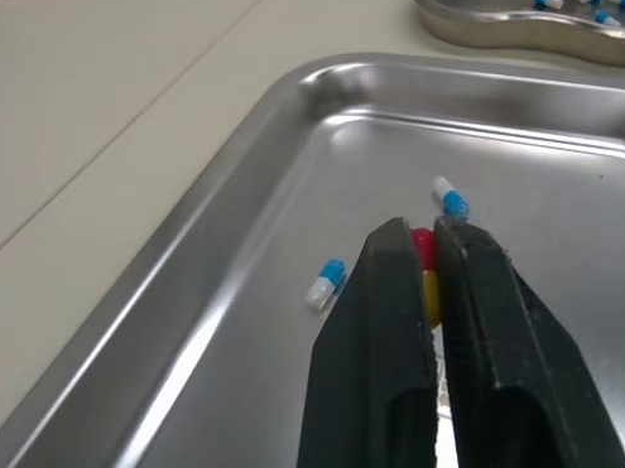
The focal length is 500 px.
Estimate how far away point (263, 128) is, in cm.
22.3
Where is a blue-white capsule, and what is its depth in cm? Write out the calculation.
Pixel: (330, 280)
Edges: (312, 307), (343, 261)
Size in the image = √((343 - 312)² + (307 - 261)²) = 55 px
Physical size ≈ 2.1 cm
Distance = focal length · physical size / size in the image = 500 · 2.1 / 55 = 19.1 cm
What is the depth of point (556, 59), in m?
0.28
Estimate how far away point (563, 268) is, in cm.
18.4
